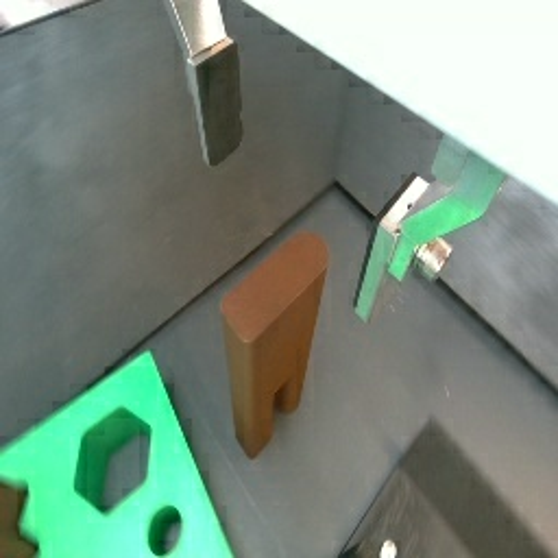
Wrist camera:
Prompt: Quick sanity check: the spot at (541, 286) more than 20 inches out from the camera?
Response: No

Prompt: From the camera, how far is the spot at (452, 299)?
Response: Depth: 14 inches.

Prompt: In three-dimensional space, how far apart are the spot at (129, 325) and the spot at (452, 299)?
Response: Straight line: 13 inches.

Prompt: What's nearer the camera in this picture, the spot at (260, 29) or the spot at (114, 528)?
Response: The spot at (114, 528) is nearer.

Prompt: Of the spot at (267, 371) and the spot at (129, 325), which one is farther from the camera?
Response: My answer is the spot at (129, 325).

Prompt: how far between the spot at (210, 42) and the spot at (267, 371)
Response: That's roughly 5 inches.

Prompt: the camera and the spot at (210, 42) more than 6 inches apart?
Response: No

